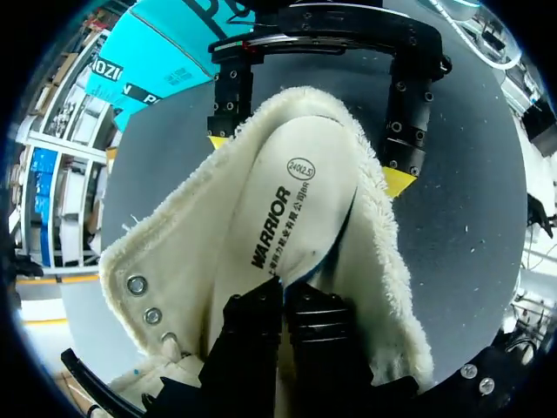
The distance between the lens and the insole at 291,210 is 105 mm.
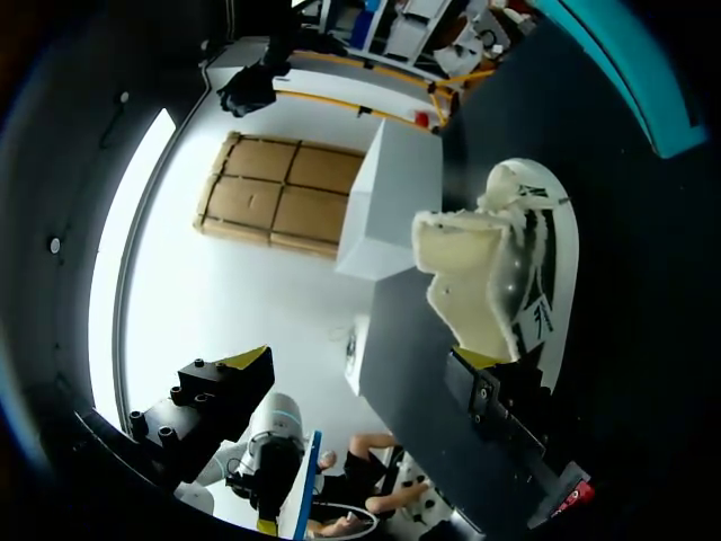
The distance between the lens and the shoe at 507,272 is 137 mm.
